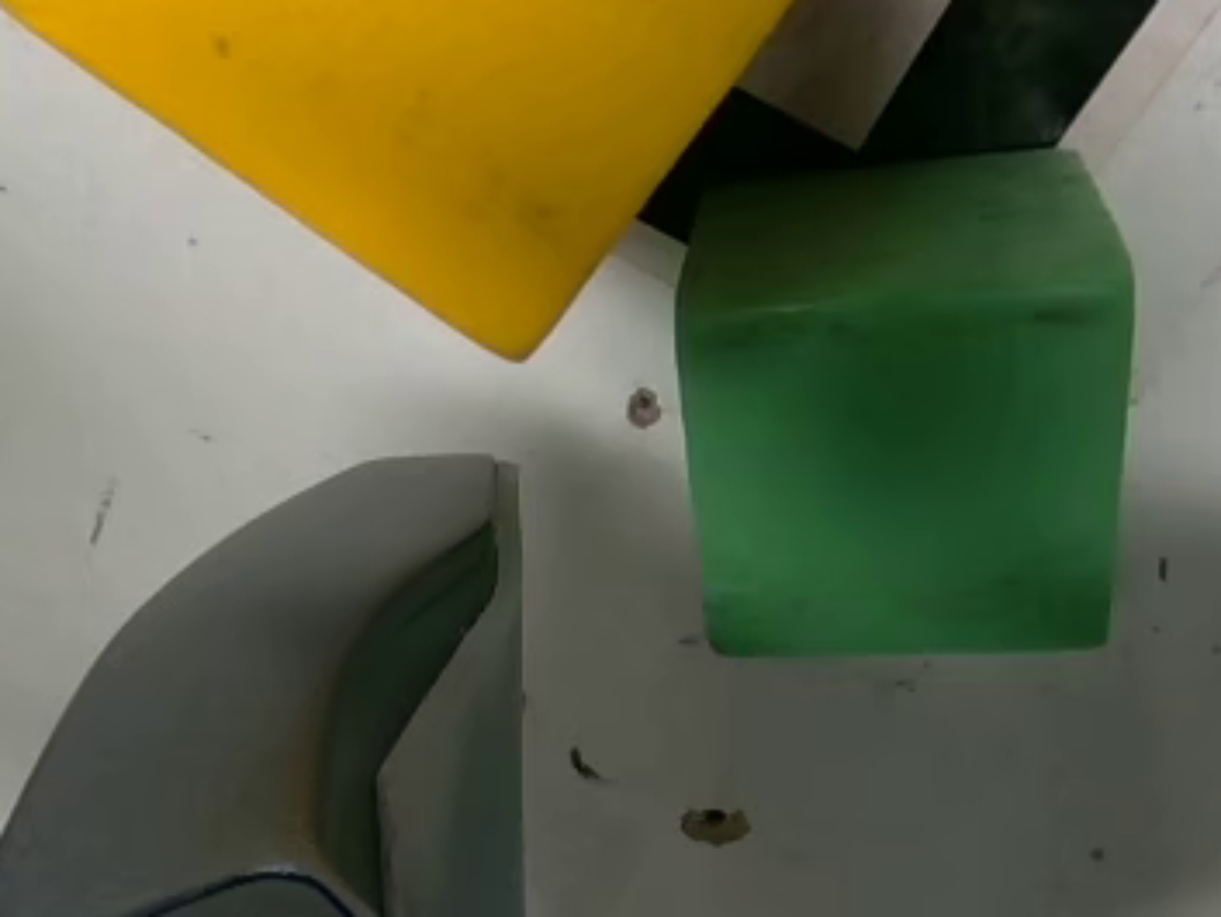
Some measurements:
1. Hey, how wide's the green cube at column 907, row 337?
about 4 cm
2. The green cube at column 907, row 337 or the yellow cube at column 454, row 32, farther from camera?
the green cube
